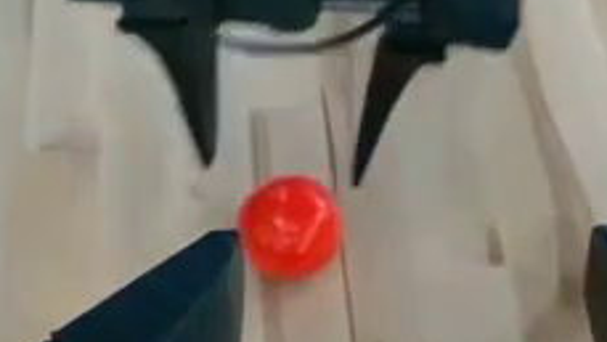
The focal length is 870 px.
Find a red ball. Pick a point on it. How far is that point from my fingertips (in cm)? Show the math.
Where the fingertips would meet: at (437, 274), depth: about 10.9 cm
Red ball: at (290, 213), depth: about 43.3 cm
Forward = object depth - fingertip depth = 43.3 - 10.9 = 32.4 cm
Right of the fingertips: about -4.2 cm
Down from the fingertips: about 2.5 cm
Total distance = sqrt(forward^2 + right^2 + down^2) = sqrt(32.4^2 + (-4.2)^2 + 2.5^2) = 32.8 cm
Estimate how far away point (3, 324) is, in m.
0.446
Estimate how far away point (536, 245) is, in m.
0.469
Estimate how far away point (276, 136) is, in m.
0.501
